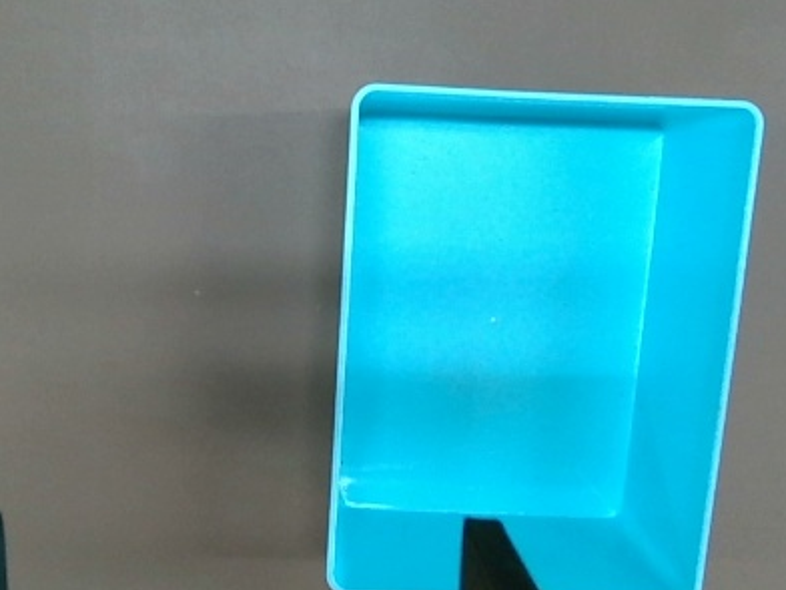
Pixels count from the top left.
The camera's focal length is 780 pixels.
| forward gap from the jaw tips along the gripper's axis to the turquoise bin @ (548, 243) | 39.4 cm |
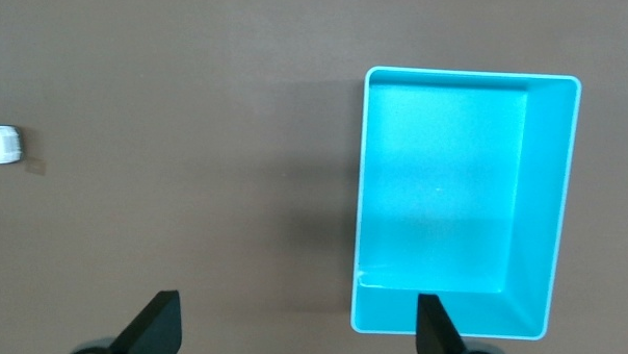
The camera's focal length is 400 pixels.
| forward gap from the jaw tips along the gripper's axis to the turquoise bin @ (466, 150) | 39.1 cm |
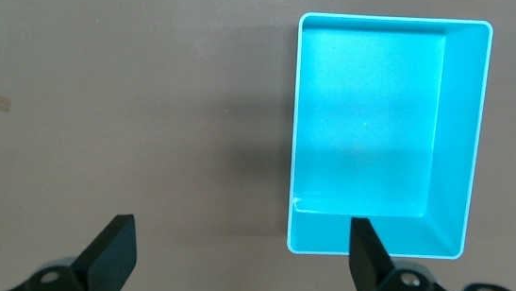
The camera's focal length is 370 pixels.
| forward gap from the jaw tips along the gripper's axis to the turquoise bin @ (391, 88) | 39.4 cm |
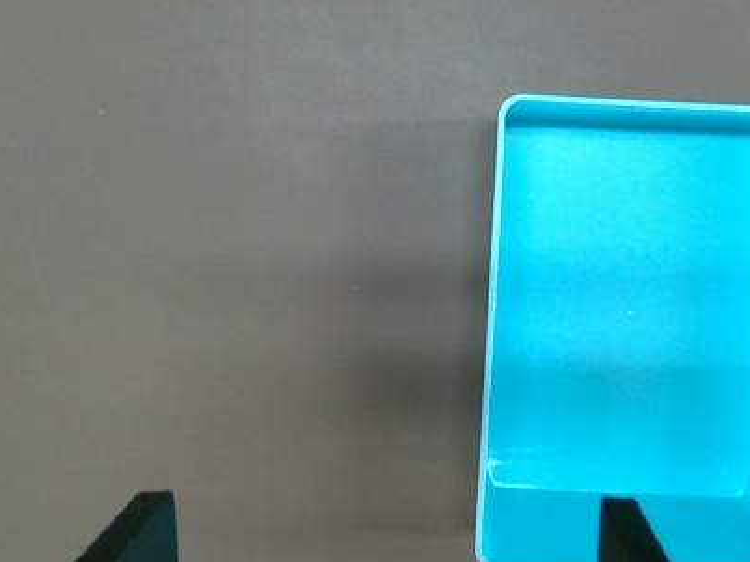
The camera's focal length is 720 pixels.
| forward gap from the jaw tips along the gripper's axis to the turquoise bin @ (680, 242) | 39.4 cm |
